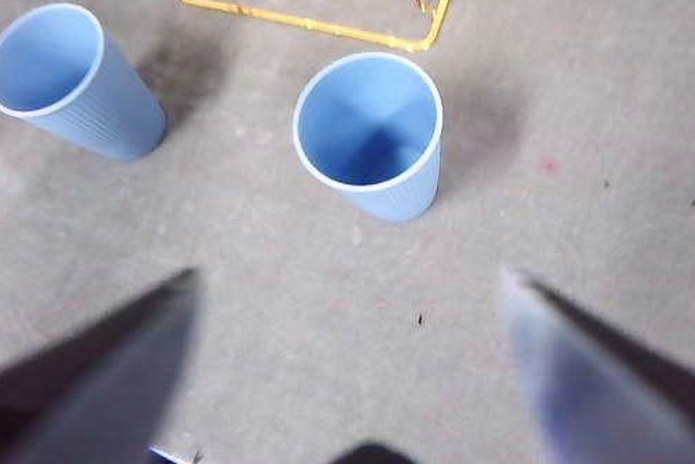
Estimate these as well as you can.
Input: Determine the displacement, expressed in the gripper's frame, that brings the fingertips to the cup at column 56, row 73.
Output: 21.8 centimeters left, then 3.2 centimeters down, then 32.7 centimeters forward
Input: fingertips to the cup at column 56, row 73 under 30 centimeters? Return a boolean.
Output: false
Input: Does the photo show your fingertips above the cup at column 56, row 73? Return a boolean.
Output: false
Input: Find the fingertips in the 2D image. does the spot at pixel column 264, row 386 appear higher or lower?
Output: lower
